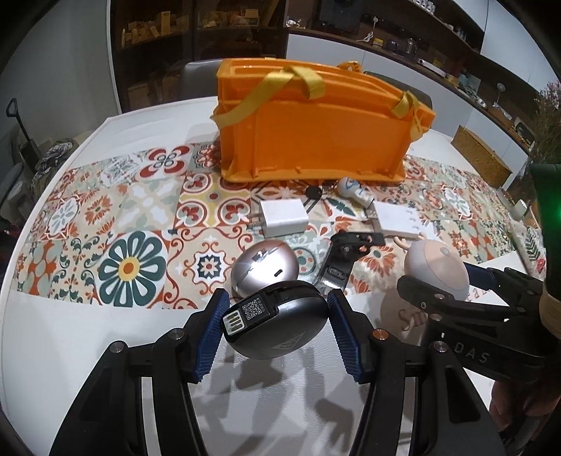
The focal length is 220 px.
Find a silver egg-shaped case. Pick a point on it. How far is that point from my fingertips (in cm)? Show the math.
Where the fingertips would meet: pixel (277, 294), depth ≈ 13.1 cm
Silver egg-shaped case: pixel (263, 268), depth ≈ 17.5 cm
Ahead = object depth - fingertip depth = 17.5 - 13.1 = 4.4 cm
Right of the fingertips ≈ -1.2 cm
Down from the fingertips ≈ -1.0 cm
Straight-line distance = √(ahead² + right² + down²) = √(4.4² + (-1.2)² + (-1.0)²) = 4.7 cm
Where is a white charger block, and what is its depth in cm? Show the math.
Position in the image: (284, 218)
Edge pixels: (263, 219), (307, 215)
Apparent size = √((307 - 263)² + (219 - 215)²) = 44 px
True size ≈ 4.7 cm
Distance from the camera = focal length × true size / apparent size = 220 × 4.7 / 44 = 23.5 cm
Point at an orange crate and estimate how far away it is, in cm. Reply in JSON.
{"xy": [316, 140], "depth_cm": 24.5}
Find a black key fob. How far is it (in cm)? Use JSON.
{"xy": [314, 192], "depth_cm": 27.7}
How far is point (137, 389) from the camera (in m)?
0.05
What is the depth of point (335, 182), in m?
0.30
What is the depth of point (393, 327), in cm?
18.0
